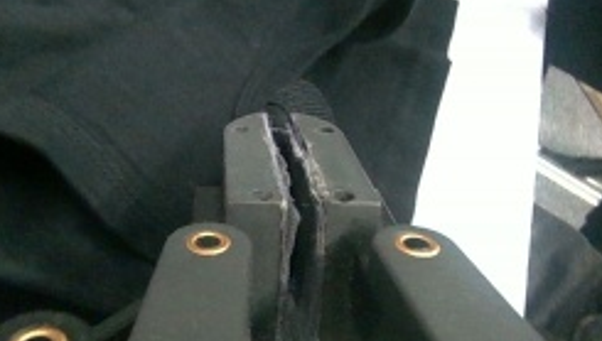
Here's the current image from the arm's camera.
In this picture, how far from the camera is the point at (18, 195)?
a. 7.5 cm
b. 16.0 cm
b. 16.0 cm
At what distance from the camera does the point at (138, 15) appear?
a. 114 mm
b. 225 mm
b. 225 mm
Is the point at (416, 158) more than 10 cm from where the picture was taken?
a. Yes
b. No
a. Yes
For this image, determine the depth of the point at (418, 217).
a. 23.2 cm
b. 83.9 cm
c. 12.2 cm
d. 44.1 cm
a. 23.2 cm
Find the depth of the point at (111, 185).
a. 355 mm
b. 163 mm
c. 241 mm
b. 163 mm
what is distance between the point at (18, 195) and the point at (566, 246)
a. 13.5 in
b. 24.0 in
a. 13.5 in
